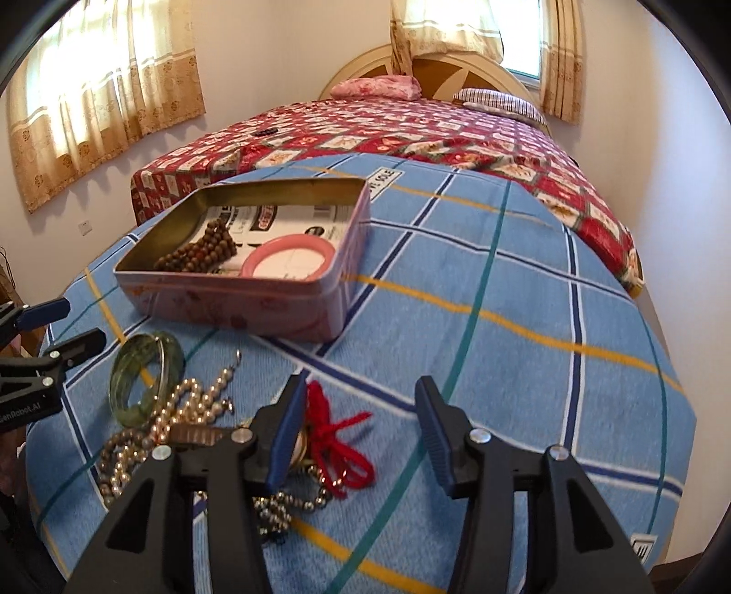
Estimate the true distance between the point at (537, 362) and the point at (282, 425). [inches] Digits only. 5.8
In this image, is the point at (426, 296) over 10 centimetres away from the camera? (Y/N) Y
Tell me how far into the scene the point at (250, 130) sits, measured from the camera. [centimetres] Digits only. 86.9
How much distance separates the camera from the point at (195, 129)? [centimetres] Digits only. 158.8
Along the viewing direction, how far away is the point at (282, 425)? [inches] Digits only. 3.2
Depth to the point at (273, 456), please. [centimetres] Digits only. 6.9
